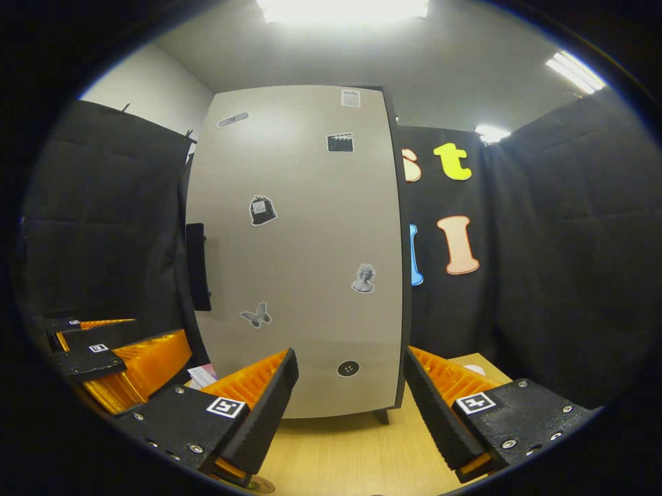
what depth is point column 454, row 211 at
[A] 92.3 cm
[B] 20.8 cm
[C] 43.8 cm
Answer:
A
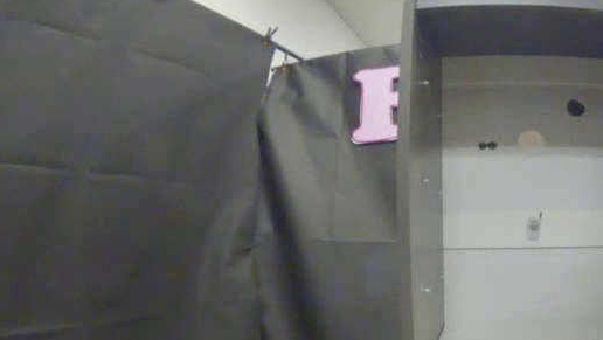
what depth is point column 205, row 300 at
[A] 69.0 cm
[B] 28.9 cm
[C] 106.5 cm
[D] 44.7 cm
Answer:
C
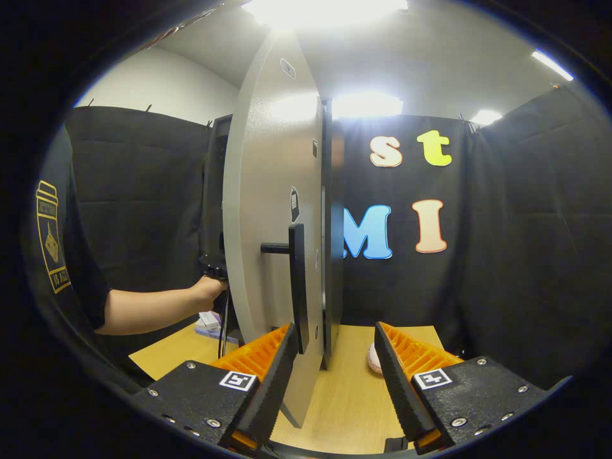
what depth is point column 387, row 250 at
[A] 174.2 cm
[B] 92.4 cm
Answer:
B
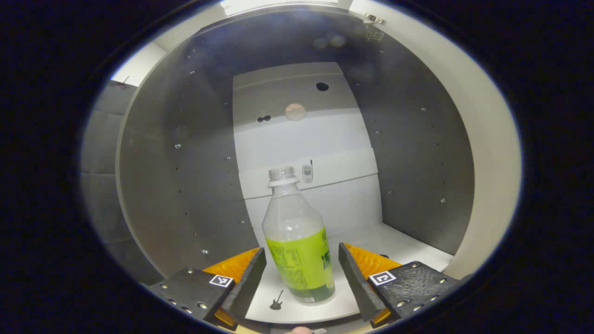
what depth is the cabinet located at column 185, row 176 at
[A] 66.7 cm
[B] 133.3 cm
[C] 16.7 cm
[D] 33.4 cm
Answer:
C
